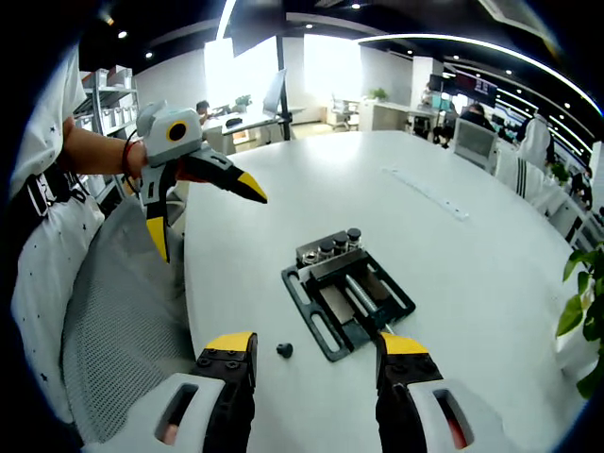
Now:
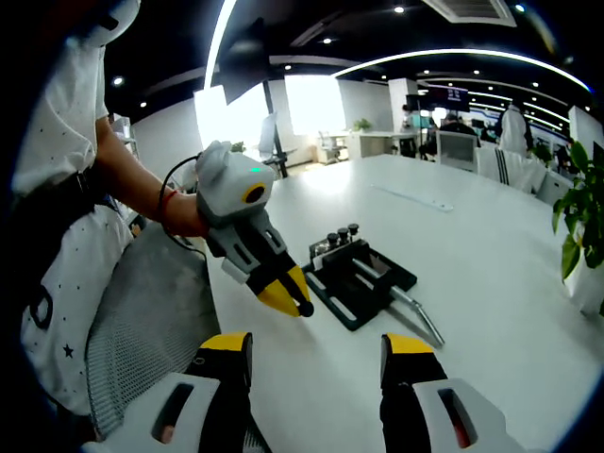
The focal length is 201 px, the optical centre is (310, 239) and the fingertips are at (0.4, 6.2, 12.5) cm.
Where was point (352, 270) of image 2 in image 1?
[344, 287]
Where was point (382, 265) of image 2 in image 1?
[380, 287]
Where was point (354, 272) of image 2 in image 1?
[346, 290]
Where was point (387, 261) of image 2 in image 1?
[386, 279]
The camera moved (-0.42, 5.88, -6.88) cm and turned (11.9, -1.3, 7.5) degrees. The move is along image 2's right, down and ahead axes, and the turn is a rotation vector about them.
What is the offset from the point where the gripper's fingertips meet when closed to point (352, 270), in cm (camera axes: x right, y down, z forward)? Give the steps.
Same point in image 1: (344, 287)
Lens distortion: small
Without the rotation = (344, 287) rotated by (-11.9, 1.3, -7.5) degrees = (361, 329)
Parallax in y = 329 − 270 = 59 px
Pixels from centre = 329 − 239 = 90 px
Depth = (focal length × move down − pixels from centre × move ahead) ÷ parallax = (201 × 5.88 − 90 × (-6.88)) ÷ 59 = (1181.88 − (-619.2)) ÷ 59 = 1801.08 ÷ 59 = 30.5 cm
Right of the camera ≈ 6.6 cm
Down from the camera ≈ 4.8 cm
Offset = (right, down, depth) − fingertips = (6.6, 4.8, 30.5) − (0.4, 6.2, 12.5) = (6.2, -1.4, 18.0) cm
Is that point where the fingertips would close? no
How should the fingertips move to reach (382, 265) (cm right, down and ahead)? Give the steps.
Same point in image 1: (380, 287)
Lens distortion: small
Without the rotation = (380, 287) rotated by (-11.9, 1.3, -7.5) degrees = (399, 324)
Parallax in y = 324 − 265 = 59 px
Pixels from centre = 324 − 239 = 85 px
Depth = (focal length × move down − pixels from centre × move ahead) ÷ parallax = (201 × 5.88 − 85 × (-6.88)) ÷ 59 = (1181.88 − (-584.8)) ÷ 59 = 1766.68 ÷ 59 = 29.9 cm
Right of the camera ≈ 11.3 cm
Down from the camera ≈ 4.1 cm
Offset = (right, down, depth) − fingertips = (11.3, 4.1, 29.9) − (0.4, 6.2, 12.5) = (10.9, -2.1, 17.4) cm
Is that point where the fingertips would close? no
